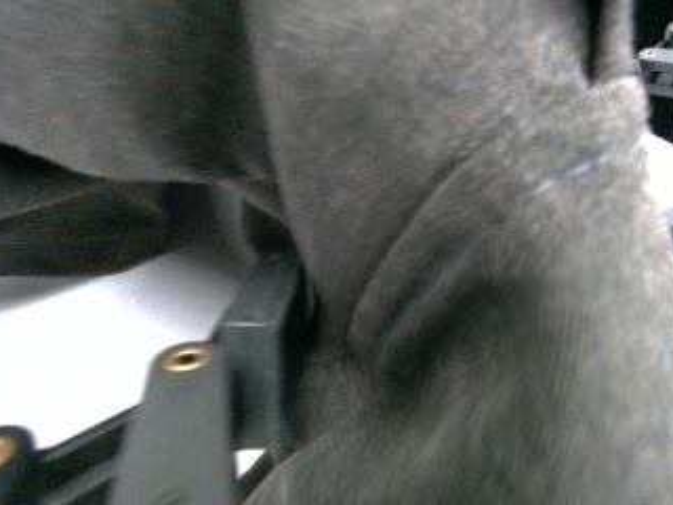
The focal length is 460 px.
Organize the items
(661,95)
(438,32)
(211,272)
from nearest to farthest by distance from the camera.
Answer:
1. (438,32)
2. (211,272)
3. (661,95)

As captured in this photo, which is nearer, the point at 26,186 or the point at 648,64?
the point at 26,186

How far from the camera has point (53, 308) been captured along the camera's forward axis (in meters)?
0.137

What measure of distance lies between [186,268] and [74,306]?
3.5 cm

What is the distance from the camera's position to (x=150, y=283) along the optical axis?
151 millimetres

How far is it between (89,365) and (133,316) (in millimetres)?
19

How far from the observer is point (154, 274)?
0.504 feet

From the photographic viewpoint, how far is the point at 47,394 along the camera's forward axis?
0.396ft

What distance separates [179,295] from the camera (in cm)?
15.1

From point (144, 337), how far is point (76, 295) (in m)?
0.025

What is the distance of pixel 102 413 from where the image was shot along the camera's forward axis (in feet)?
0.397

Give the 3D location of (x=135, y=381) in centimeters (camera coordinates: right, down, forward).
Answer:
(-5.6, 3.6, 12.9)

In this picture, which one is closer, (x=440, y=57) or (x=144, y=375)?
(x=440, y=57)

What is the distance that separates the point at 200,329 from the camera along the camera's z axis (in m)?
0.144

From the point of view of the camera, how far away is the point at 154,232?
156 mm

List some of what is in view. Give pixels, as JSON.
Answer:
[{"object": "dark cloth", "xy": [457, 253]}]

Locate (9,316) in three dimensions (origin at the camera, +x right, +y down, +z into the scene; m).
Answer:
(-0.092, 0.018, 0.132)

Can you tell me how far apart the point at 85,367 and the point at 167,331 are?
23 mm
